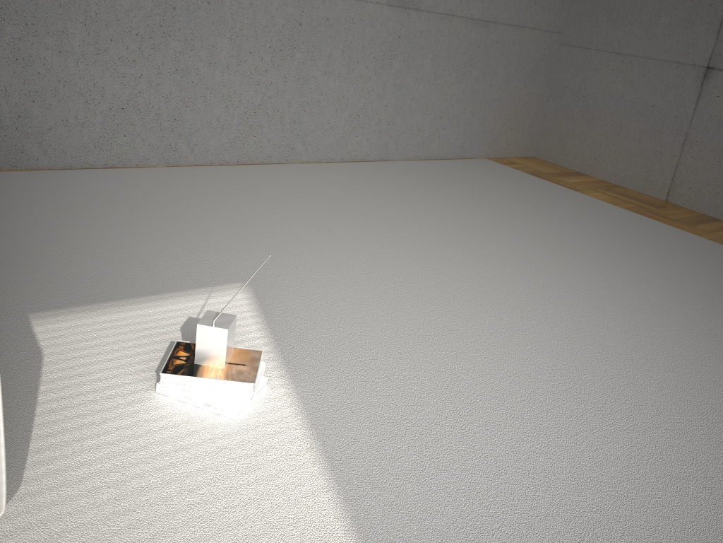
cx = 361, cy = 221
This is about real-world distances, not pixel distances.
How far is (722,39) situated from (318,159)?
319 centimetres

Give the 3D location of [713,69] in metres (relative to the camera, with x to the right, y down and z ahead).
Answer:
(2.71, -1.17, 4.80)

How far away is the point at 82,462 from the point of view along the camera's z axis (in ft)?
4.96

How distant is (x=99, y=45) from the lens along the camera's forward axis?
3.55 metres

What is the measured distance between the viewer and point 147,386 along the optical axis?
1830 millimetres

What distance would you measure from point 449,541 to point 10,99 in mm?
3186

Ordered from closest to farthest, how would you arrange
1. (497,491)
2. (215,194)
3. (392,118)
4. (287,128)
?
(497,491) → (215,194) → (287,128) → (392,118)

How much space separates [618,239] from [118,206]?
2972 mm

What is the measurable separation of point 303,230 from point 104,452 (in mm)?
1825

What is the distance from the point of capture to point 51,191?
327cm

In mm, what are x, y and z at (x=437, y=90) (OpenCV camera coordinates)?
(628, -1080, 5167)

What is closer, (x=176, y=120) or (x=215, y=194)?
(x=215, y=194)

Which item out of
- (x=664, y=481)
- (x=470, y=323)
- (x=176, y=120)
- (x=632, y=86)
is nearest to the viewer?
(x=664, y=481)

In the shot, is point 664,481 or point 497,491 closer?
point 497,491

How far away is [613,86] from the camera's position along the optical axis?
5.47m

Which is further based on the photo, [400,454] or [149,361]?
[149,361]

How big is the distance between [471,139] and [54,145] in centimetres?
343

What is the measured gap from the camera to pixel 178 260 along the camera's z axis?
2.69 metres

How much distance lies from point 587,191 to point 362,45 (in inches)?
85.6

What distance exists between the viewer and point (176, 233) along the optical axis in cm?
297

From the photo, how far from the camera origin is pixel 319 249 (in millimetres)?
3047

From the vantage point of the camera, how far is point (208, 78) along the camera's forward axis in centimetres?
399

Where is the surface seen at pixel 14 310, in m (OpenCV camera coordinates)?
(-1.18, 0.30, 2.12)
